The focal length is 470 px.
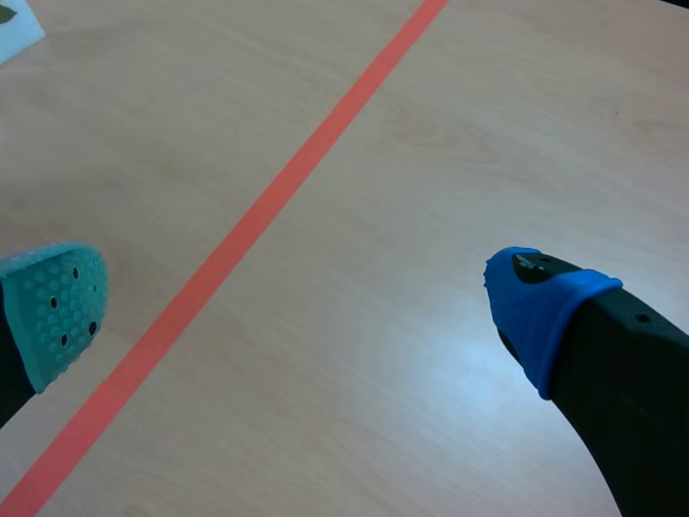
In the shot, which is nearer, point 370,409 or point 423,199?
point 370,409

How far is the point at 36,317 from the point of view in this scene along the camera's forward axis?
0.287 ft

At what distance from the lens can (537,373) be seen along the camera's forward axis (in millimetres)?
94

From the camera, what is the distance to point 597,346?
78mm

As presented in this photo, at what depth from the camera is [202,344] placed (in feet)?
0.966

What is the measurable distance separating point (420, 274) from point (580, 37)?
0.312 m

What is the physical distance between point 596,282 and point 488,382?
22.0cm

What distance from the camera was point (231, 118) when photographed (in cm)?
38.7

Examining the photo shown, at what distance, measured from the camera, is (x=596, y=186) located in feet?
1.180

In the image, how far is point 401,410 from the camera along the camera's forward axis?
27.7 centimetres

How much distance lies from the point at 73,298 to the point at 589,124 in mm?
414

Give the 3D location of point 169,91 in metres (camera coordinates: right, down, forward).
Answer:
(-0.153, -0.146, 0.401)

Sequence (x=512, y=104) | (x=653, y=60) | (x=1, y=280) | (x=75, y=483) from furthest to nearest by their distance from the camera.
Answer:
1. (x=653, y=60)
2. (x=512, y=104)
3. (x=75, y=483)
4. (x=1, y=280)

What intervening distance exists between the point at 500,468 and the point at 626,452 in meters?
0.213

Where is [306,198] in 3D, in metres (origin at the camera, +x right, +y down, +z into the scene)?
(-0.029, -0.045, 0.350)

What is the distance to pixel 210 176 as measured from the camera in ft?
1.173

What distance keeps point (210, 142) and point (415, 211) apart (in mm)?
175

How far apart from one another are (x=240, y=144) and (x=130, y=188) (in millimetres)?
91

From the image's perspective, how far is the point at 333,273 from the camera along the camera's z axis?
32.0 cm

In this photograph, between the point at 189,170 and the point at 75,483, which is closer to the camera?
the point at 75,483

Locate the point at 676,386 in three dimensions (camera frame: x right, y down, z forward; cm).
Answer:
(4.5, 1.7, 6.3)

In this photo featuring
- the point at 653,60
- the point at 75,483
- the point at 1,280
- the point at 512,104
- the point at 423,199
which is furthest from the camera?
the point at 653,60
